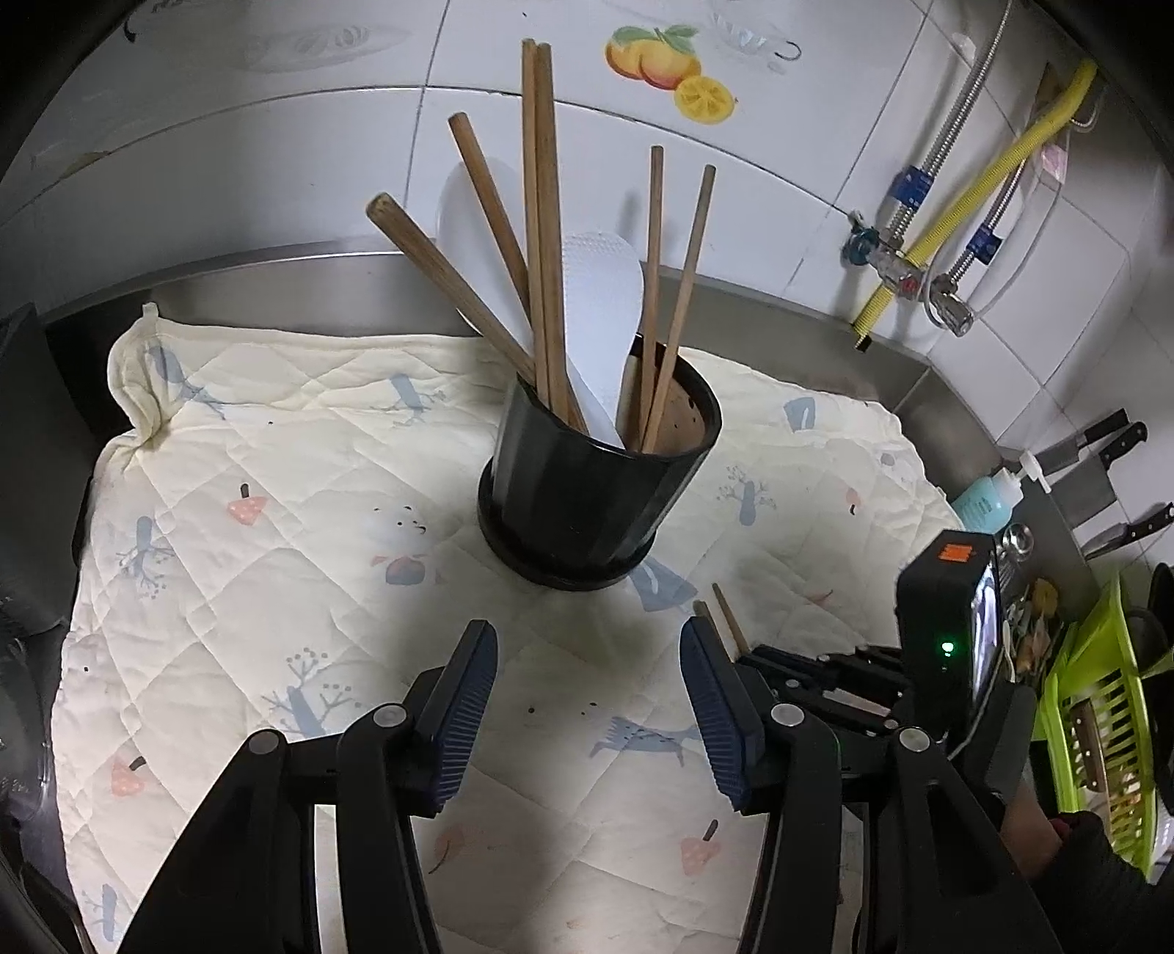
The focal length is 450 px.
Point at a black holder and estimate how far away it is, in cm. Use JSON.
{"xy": [572, 511], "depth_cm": 21.0}
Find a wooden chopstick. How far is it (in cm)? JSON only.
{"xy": [706, 177], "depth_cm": 20.8}
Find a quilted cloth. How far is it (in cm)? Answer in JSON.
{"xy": [287, 551], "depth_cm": 21.7}
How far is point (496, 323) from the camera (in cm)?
14.4
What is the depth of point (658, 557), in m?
0.291
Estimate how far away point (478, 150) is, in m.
0.124
